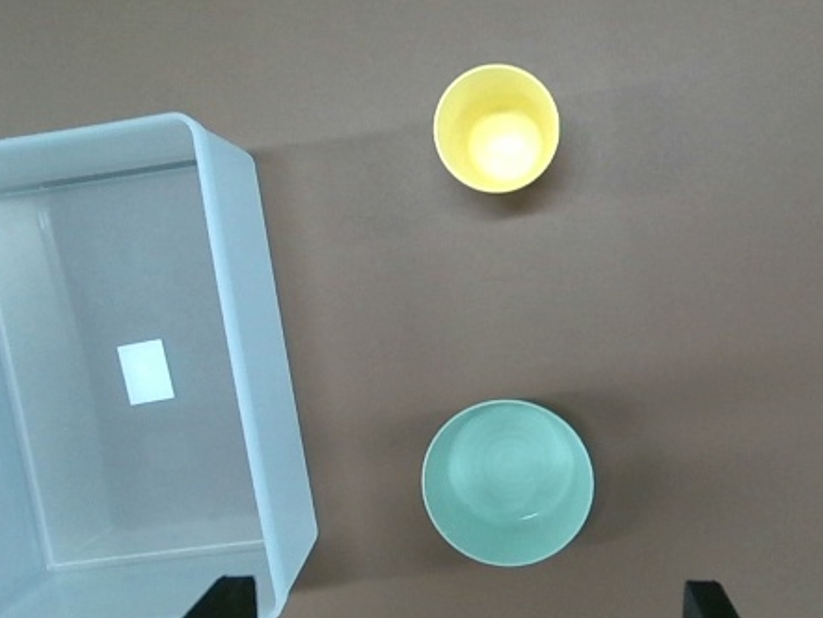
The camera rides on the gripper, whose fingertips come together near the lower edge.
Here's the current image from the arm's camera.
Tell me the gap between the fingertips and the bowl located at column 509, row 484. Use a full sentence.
The gap between the jaw tips and the bowl located at column 509, row 484 is about 385 millimetres.
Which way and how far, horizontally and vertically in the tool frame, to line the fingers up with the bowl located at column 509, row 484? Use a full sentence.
To line the gripper up with the bowl located at column 509, row 484 in its own frame, it should move 2 millimetres to the right and 96 millimetres down.
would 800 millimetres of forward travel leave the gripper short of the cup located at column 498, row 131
nope
